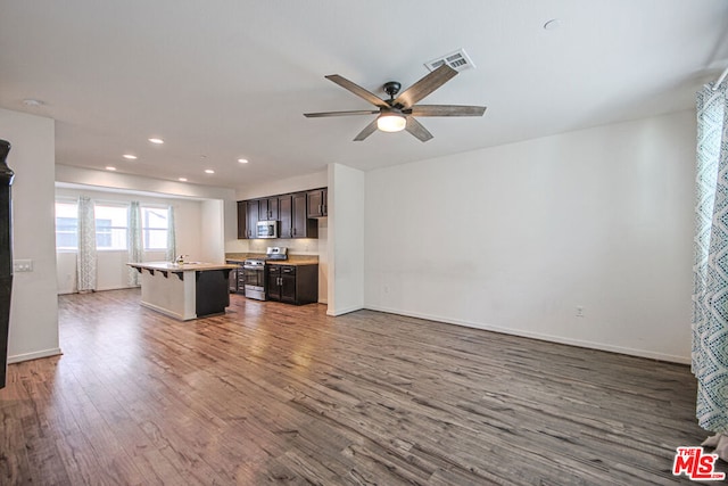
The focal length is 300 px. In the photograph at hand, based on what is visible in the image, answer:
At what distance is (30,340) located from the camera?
10.7 ft

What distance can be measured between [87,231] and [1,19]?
24.5ft

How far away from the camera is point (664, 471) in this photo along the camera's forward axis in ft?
5.74

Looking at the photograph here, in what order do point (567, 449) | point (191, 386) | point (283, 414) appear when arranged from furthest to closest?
point (191, 386) → point (283, 414) → point (567, 449)

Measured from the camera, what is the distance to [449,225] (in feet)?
15.8

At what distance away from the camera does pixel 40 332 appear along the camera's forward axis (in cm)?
332

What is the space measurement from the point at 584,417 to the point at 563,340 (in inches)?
71.2

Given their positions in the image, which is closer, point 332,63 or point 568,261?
point 332,63

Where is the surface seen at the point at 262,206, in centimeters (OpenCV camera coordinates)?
(-247, -88, 733)

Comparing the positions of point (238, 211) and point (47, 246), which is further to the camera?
point (238, 211)

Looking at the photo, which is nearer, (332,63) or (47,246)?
(332,63)

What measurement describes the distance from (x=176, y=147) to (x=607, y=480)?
5.58 meters

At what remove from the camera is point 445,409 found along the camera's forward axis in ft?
7.82

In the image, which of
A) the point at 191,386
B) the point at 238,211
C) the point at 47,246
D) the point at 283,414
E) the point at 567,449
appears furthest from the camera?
the point at 238,211

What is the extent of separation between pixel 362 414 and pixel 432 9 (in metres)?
2.76

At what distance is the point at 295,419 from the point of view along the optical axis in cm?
223

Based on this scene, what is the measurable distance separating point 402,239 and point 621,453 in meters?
3.85

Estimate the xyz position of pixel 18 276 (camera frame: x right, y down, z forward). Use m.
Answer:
(-3.64, 0.35, 3.18)

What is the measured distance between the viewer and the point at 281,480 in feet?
5.46

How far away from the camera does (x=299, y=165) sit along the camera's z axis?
18.0 ft

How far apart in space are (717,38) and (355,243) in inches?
183

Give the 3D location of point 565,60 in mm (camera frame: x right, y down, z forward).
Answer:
(1526, -1376, 2283)

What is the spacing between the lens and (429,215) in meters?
5.03
